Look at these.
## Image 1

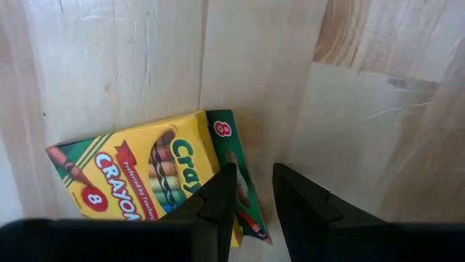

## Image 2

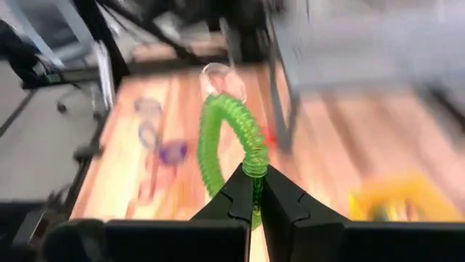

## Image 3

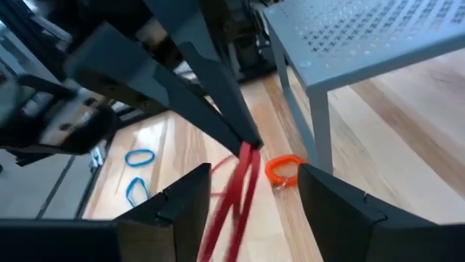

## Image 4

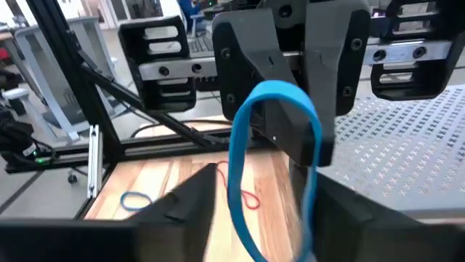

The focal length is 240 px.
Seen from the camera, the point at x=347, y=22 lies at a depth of 103 mm.
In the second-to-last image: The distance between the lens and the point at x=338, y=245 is 73 mm.
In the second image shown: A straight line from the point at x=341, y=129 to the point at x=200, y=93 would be 332 mm long.
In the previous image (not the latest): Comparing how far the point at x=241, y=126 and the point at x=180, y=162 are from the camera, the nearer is the point at x=241, y=126.
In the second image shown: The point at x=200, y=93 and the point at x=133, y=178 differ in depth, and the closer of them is the point at x=133, y=178.
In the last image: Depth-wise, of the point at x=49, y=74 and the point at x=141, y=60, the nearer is the point at x=141, y=60.
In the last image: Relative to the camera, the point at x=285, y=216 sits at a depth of 384 mm.
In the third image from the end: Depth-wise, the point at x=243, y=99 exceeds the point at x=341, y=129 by 87 mm.
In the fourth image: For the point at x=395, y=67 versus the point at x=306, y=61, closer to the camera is the point at x=306, y=61.
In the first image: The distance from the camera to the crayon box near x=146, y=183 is 119 mm.
